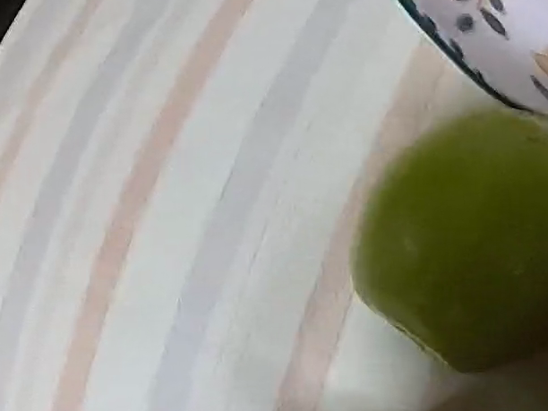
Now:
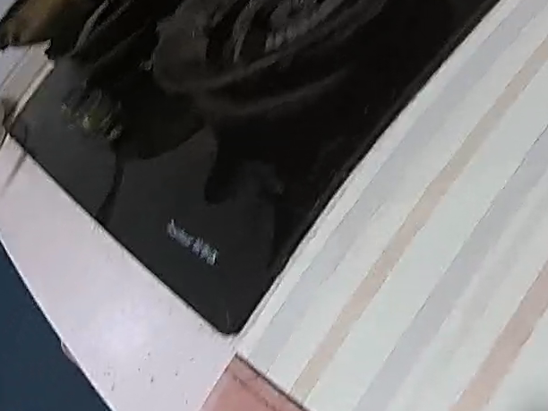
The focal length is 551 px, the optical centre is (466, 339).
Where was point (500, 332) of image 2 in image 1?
[99, 252]
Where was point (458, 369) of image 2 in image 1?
[61, 317]
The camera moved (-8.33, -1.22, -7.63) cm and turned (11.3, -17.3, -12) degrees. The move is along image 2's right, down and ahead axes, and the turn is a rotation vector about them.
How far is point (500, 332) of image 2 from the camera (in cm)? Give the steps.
Same point in image 1: (99, 252)
Lens distortion: too large to triangulate
Depth: about 26.4 cm
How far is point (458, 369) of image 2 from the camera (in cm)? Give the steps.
Same point in image 1: (61, 317)
Lens distortion: too large to triangulate
Depth: about 26.4 cm
